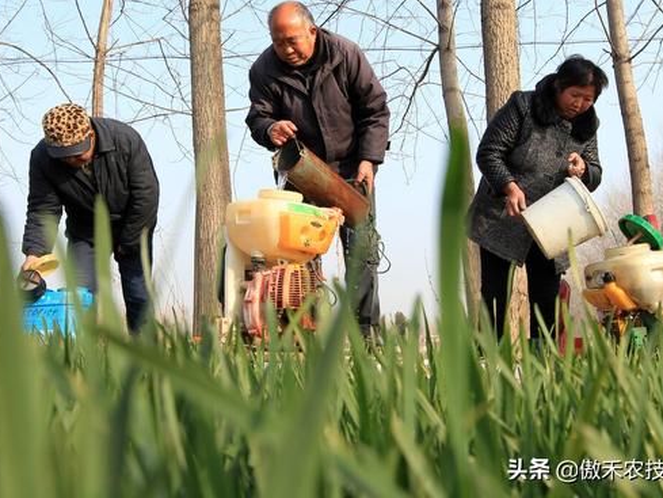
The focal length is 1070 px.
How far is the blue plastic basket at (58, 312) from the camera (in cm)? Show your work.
Endpoints: (24, 307), (91, 307)
Physical size ~ 32.7 cm
Size in the image = 91 - 24 = 67 px
Distance = focal length * physical size / size in the image = 1070 * 32.7 / 67 = 522.2 cm
